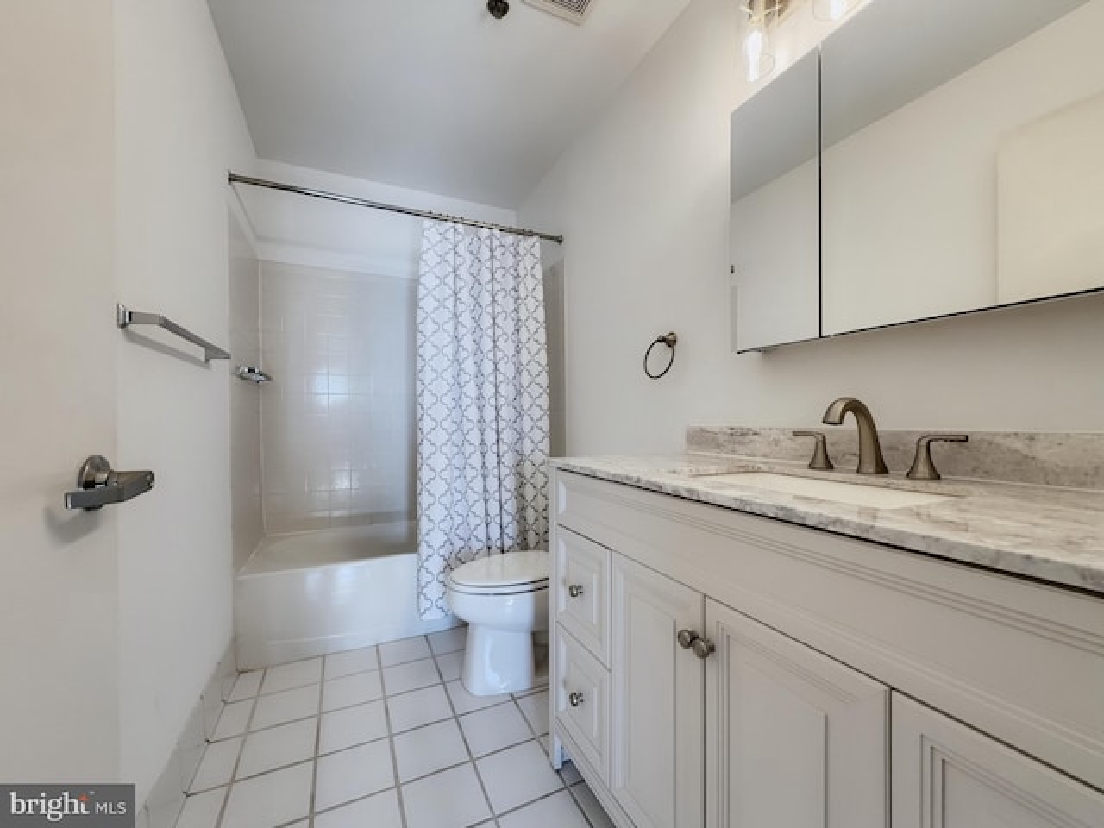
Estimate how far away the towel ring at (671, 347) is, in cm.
151.2
